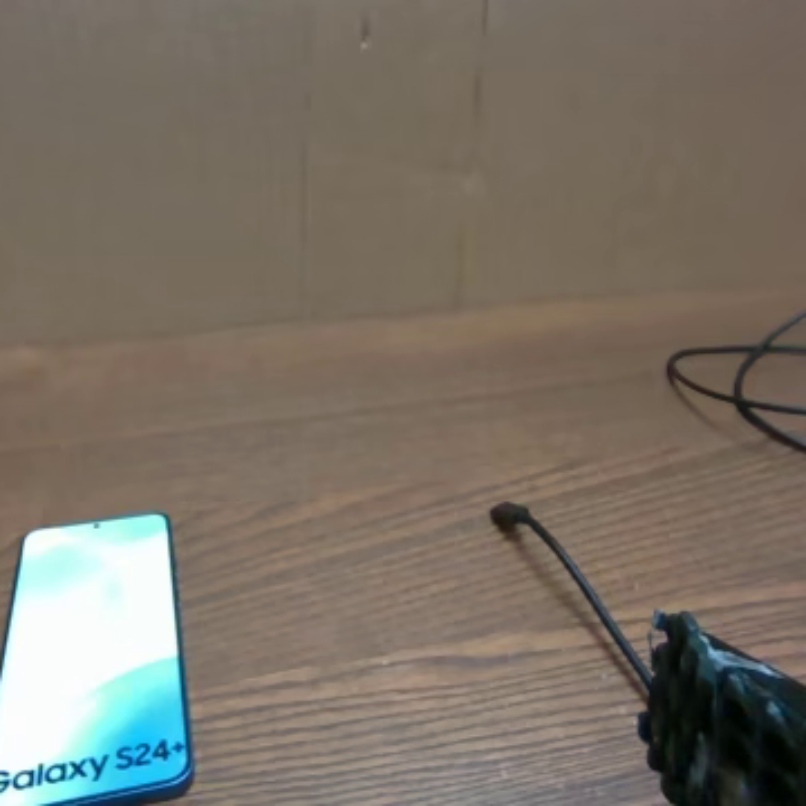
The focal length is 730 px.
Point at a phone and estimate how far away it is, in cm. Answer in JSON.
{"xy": [90, 737], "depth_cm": 27.0}
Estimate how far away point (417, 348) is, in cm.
59.9
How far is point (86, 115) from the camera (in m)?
0.536
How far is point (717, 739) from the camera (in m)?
0.081
